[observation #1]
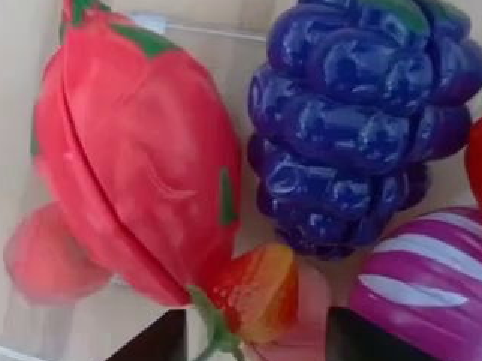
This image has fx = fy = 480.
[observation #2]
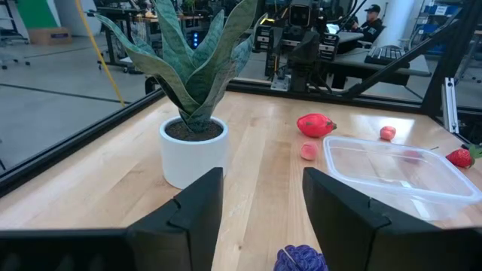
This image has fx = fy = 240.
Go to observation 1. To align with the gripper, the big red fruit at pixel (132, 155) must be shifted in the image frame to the right.
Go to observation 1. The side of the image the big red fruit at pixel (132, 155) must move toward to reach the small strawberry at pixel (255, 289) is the right.
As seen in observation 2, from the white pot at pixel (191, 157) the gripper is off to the right.
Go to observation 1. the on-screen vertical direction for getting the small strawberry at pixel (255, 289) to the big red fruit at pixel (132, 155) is up
